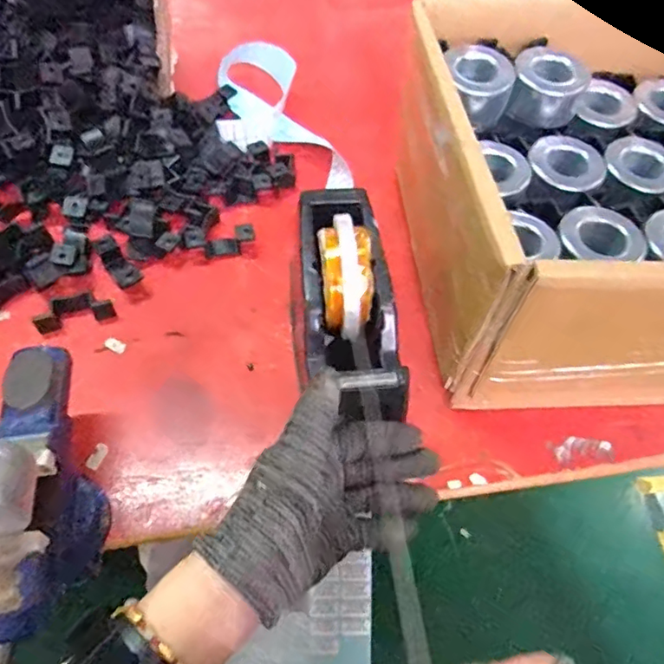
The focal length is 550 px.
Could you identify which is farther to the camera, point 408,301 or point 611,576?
point 611,576

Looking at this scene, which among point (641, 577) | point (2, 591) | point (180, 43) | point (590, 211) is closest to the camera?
point (2, 591)

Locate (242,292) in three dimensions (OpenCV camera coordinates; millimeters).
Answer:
(-84, -37, 516)

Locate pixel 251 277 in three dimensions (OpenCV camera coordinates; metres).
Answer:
(-0.076, -0.051, 0.526)

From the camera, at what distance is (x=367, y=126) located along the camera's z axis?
665 mm

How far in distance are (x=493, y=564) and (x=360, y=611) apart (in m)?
0.960

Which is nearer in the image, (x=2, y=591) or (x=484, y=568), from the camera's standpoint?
(x=2, y=591)

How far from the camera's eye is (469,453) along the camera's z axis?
0.431 m

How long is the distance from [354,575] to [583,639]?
104.0 cm

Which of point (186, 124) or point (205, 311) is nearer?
point (205, 311)

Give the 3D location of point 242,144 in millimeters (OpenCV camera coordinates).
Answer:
(-96, -201, 593)

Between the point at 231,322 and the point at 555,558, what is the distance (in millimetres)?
1055

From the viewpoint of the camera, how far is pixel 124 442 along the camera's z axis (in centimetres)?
42.2

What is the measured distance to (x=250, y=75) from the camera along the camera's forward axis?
26.17 inches

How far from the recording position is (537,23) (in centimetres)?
48.8

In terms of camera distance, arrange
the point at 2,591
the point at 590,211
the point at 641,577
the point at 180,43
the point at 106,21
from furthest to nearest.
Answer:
the point at 641,577
the point at 180,43
the point at 106,21
the point at 590,211
the point at 2,591

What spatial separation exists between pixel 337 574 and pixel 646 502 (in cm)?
104.8

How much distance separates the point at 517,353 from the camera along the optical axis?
37.3 cm

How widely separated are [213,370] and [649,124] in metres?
0.436

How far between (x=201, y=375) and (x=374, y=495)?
18.8cm

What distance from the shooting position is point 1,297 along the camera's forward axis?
48.8 cm

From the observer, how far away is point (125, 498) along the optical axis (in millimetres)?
396

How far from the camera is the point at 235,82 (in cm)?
66.6
